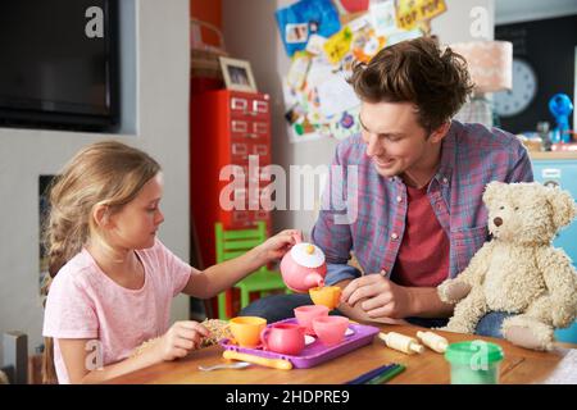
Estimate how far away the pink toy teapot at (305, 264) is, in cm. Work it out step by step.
Edges: (302, 242), (302, 292)
Physical size parallel to the image plane ≈ 10.2 cm
Size in pixels = 292 − 242 = 50 px
Focal length ≈ 610 px
Depth = focal length × physical size ÷ size in pixels = 610 × 10.2 ÷ 50 = 124.4 cm
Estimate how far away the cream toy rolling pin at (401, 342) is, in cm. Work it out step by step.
Edges: (378, 335), (423, 350)
Physical size parallel to the image plane ≈ 8.0 cm
Size in pixels = √((423 − 378)² + (350 − 335)²) = 47 px
Depth = focal length × physical size ÷ size in pixels = 610 × 8.0 ÷ 47 = 103.8 cm
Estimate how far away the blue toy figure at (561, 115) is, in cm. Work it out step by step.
Edges: (560, 92), (560, 142)
Physical size parallel to the image plane ≈ 27.5 cm
Size in pixels = 142 − 92 = 50 px
Depth = focal length × physical size ÷ size in pixels = 610 × 27.5 ÷ 50 = 335.5 cm
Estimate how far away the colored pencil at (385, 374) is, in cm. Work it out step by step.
Edges: (373, 384), (402, 364)
Physical size parallel to the image plane ≈ 5.1 cm
Size in pixels = √((402 − 373)² + (384 − 364)²) = 35 px
Depth = focal length × physical size ÷ size in pixels = 610 × 5.1 ÷ 35 = 88.9 cm
